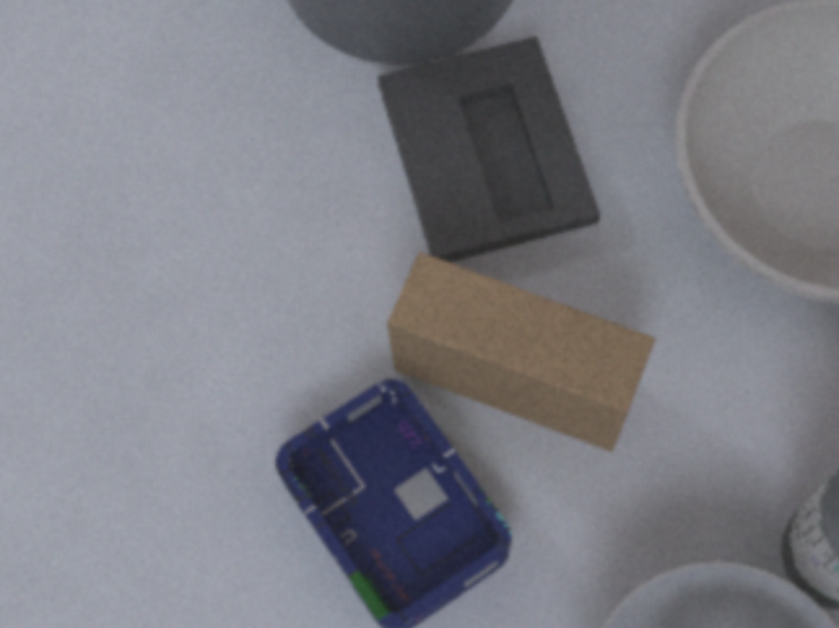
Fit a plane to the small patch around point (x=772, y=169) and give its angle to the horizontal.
Approx. 0°.

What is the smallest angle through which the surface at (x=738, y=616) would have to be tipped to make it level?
Approx. 50°.

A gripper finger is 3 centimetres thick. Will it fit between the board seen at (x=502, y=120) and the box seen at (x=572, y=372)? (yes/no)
No.

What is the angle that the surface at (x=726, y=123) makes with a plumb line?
Approx. 54°.

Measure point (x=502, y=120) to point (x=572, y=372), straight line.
Approx. 14 centimetres.

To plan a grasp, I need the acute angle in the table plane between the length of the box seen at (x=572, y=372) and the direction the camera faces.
Approx. 63°.

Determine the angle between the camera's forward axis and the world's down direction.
Approx. 22°.

